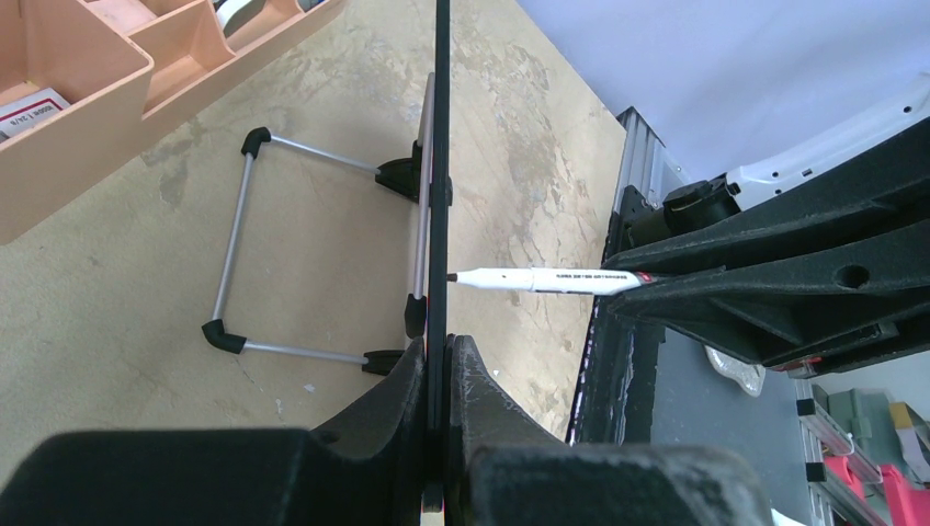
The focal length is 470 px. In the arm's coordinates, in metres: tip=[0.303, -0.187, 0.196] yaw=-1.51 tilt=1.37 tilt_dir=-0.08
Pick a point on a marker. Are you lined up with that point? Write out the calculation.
Marker: at (537, 279)
Spot straight below the gripper: (271, 427)
Offset right in the picture ≈ 0.038 m
Offset up in the picture ≈ 0.034 m
Picture right, in the arm's axes = (cos(yaw), sin(yaw)) = (cos(-1.51), sin(-1.51)) = (0.061, -0.998)
Picture up, in the arm's axes = (-sin(yaw), cos(yaw)) = (0.998, 0.061)
Move = offset right · picture right + offset up · picture up = 0.038 · (0.061, -0.998) + 0.034 · (0.998, 0.061) = (0.036, -0.036) m
New position = tip + move = (0.303, -0.187) + (0.036, -0.036) = (0.339, -0.223) m
Length of the move = √(0.036² + (-0.036)²) = 0.051 m
Lined up (within 0.02 m)? 0.051 ≥ 0.02, so no
